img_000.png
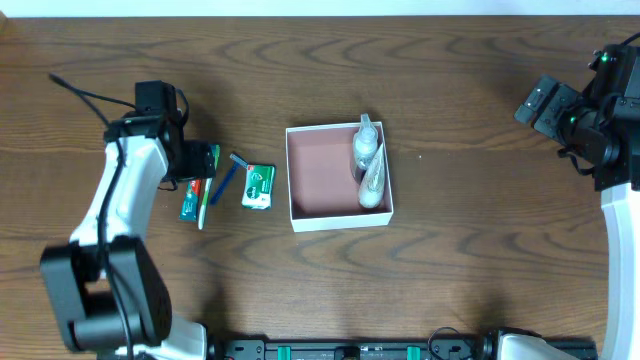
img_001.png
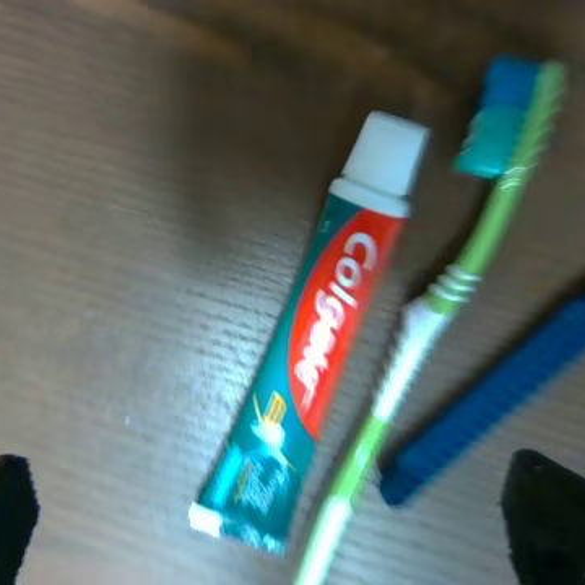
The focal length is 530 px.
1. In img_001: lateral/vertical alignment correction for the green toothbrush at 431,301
Right: 54 millimetres, up: 0 millimetres
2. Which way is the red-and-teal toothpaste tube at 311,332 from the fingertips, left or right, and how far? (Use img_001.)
Right: 16 millimetres
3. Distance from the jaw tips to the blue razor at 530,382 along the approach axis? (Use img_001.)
Approx. 60 millimetres
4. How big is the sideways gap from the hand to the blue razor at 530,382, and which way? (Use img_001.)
Right: 84 millimetres
